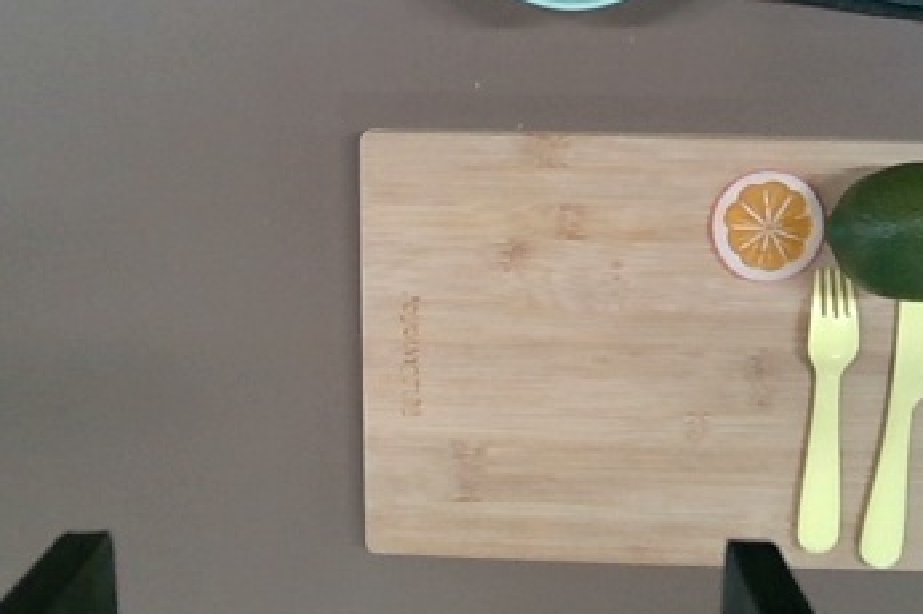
1. Give me the side offset to the wooden cutting board @ [582, 396], measured from the fingertips.
[A] right by 6.1 centimeters [B] left by 6.1 centimeters
A
2. Is 60 centimeters more than the distance from the fingertips to the orange slice @ [766, 222]?
[A] No [B] Yes
B
3. How long is a straight line from the fingertips to the yellow knife @ [913, 337]?
[A] 136.8 centimeters [B] 77.9 centimeters [C] 44.4 centimeters
C
4. Estimate the camera's range to the wooden cutting board @ [582, 396].
[A] 100.8 centimeters [B] 31.3 centimeters [C] 56.2 centimeters [D] 180.9 centimeters
C
